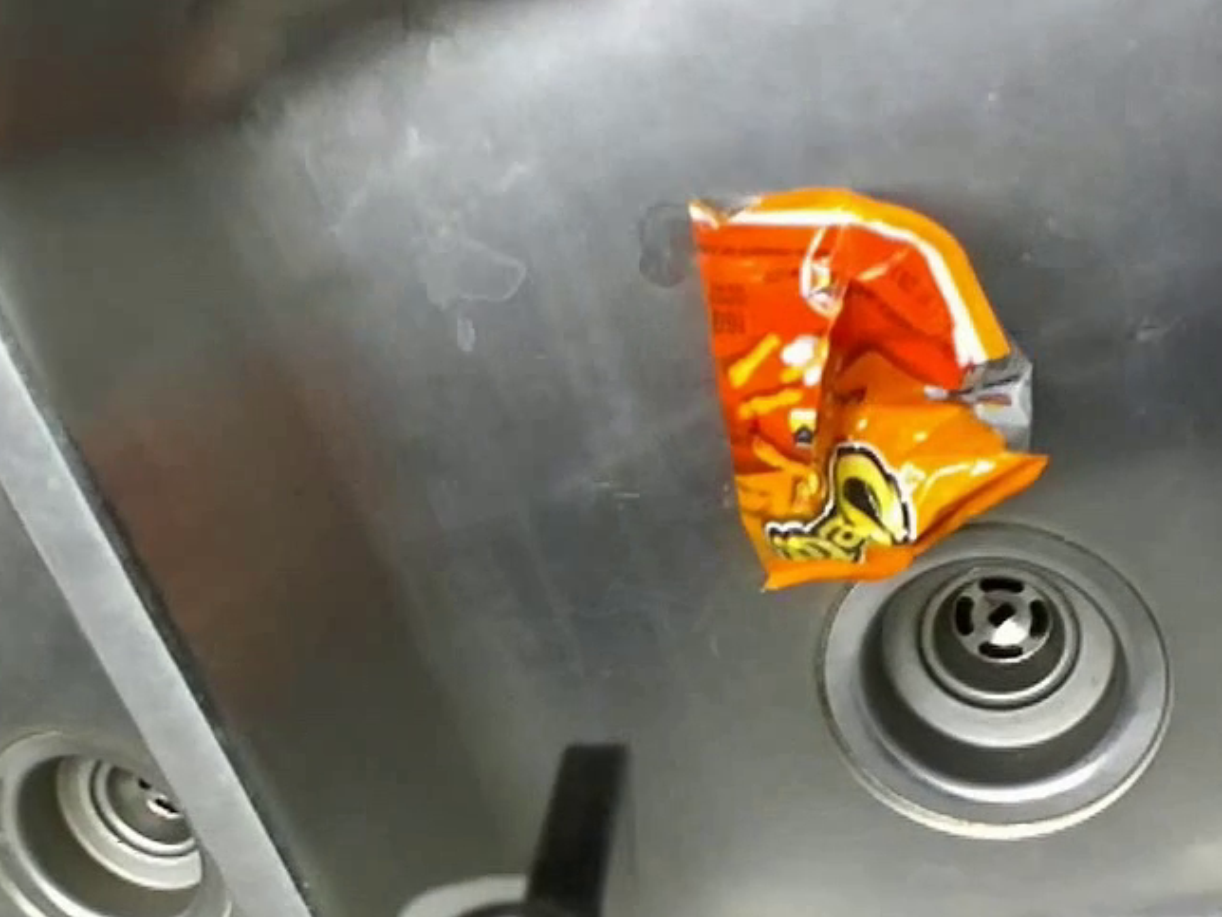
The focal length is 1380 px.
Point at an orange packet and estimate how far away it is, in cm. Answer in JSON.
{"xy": [826, 392], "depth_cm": 38.2}
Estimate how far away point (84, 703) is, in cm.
54.9
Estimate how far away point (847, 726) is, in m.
0.486
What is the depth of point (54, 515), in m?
0.350
